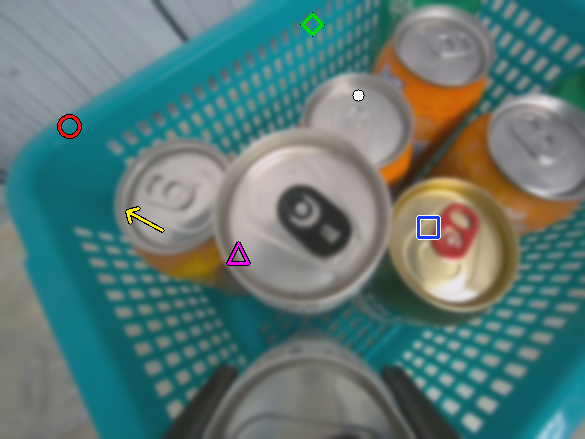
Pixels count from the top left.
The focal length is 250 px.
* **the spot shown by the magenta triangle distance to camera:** 7.0 cm
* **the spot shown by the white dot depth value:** 11.8 cm
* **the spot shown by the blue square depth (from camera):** 9.5 cm
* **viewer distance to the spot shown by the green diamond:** 18.1 cm
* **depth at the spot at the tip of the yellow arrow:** 10.3 cm
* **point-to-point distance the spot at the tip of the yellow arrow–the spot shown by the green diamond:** 17.0 cm
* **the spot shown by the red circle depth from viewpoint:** 13.8 cm
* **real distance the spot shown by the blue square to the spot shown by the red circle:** 18.4 cm
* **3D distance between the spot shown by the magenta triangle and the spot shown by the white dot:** 9.2 cm
